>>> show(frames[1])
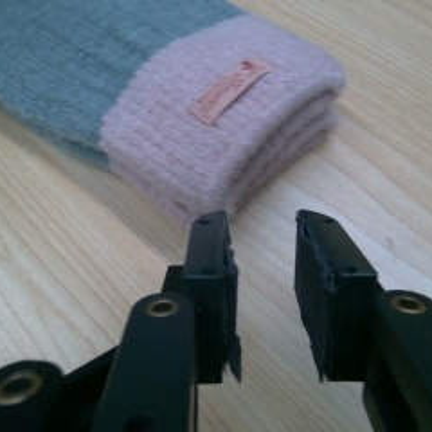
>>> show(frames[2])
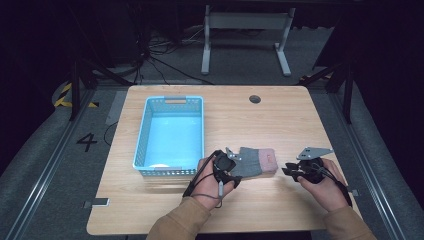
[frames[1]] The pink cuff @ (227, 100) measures 8cm across.
